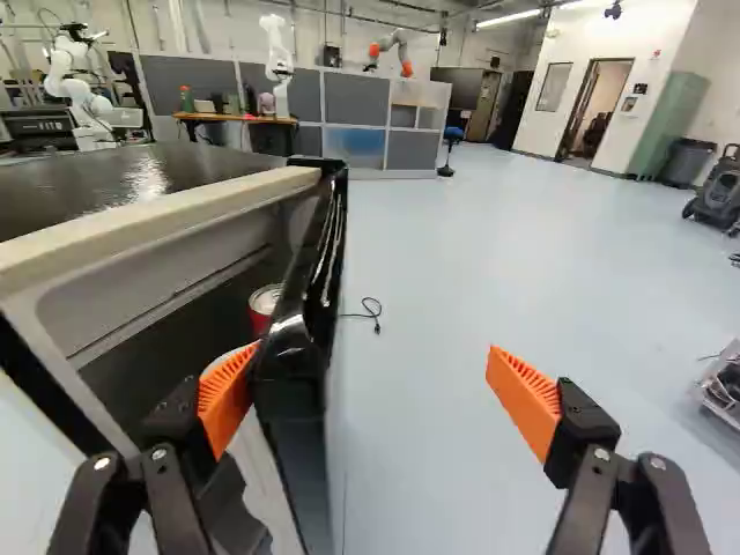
**Order the spot at pixel (497, 59) and the spot at pixel (364, 310) by distance to the camera: which is closest?**
Closer: the spot at pixel (364, 310)

**At what distance from the camera does the spot at pixel (389, 379) appear?**
I'd say 1.07 m.

**The spot at pixel (497, 59) is how far from the spot at pixel (563, 304)?**
That's roughly 9.41 m.

**If I'm looking through this camera, how far away is the spot at pixel (348, 105)?**
About 3.33 m from the camera.

